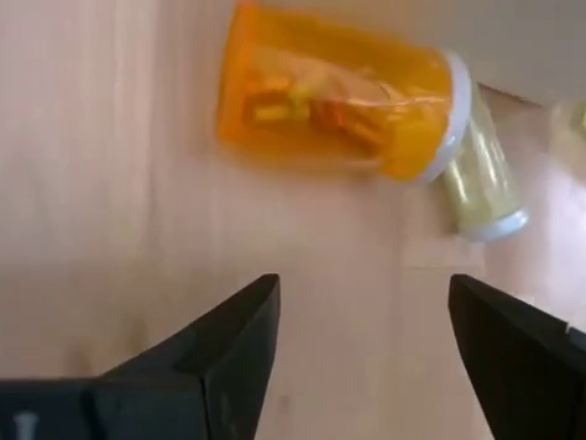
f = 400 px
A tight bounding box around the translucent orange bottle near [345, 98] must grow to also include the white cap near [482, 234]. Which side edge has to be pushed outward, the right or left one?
right
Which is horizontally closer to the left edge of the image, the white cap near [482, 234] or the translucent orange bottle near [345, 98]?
the translucent orange bottle
